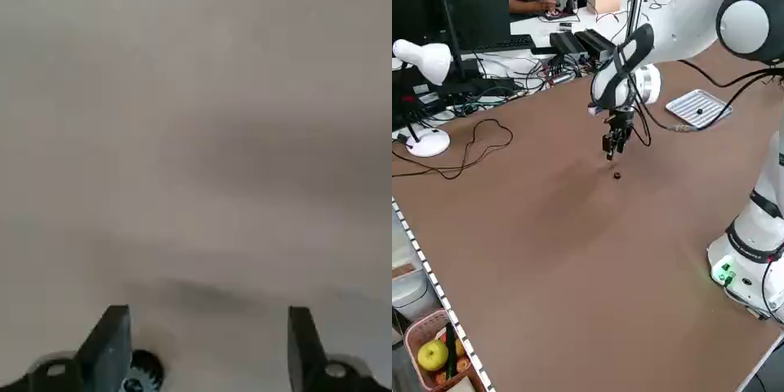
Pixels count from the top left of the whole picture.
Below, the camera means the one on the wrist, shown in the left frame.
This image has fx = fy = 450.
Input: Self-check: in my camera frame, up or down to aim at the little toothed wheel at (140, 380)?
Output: Down.
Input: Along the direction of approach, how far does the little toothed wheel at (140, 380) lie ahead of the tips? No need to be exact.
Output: 3 centimeters.
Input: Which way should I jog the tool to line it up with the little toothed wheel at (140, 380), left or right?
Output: Left.
